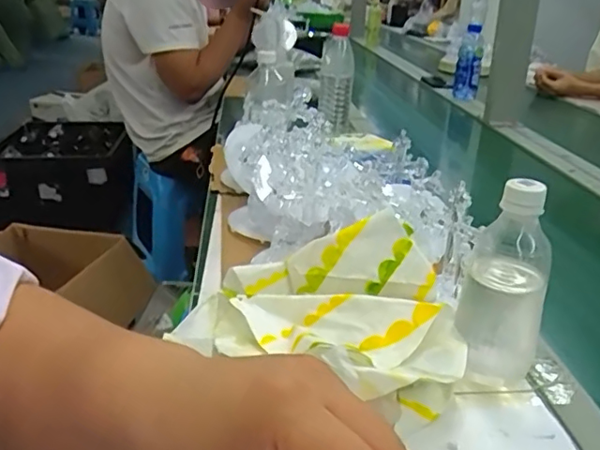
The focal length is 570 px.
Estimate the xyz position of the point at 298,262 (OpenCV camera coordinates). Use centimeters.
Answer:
(-0.1, 3.6, 55.6)

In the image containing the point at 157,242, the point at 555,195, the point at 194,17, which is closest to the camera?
the point at 555,195

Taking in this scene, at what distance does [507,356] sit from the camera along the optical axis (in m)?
0.495

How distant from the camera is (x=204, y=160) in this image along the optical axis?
5.390ft

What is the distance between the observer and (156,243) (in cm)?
192.7

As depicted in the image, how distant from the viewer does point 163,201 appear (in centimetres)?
184.3

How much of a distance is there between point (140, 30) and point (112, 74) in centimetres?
21.6

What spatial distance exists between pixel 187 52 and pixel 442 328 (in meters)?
1.295

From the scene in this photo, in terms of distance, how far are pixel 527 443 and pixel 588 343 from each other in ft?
0.828

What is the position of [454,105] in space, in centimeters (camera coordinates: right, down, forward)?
(45.0, -34.9, 163.7)

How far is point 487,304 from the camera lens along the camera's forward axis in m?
0.488

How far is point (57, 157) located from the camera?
251.6cm

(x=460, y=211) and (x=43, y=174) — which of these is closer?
(x=460, y=211)

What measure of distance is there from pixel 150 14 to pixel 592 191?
115.1 cm

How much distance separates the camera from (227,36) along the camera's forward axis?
5.187 ft

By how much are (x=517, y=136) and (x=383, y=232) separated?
0.883 m

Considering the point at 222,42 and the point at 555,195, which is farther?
the point at 222,42

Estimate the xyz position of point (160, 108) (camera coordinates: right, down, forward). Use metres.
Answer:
(-0.397, -0.334, 1.656)

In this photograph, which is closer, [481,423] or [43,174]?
[481,423]

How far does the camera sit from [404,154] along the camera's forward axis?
0.727 meters

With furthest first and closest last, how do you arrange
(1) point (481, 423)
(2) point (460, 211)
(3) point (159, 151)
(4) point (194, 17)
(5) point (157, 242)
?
1. (5) point (157, 242)
2. (3) point (159, 151)
3. (4) point (194, 17)
4. (2) point (460, 211)
5. (1) point (481, 423)

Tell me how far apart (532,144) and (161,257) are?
123.2 centimetres

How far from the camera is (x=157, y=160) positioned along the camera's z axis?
1789 mm
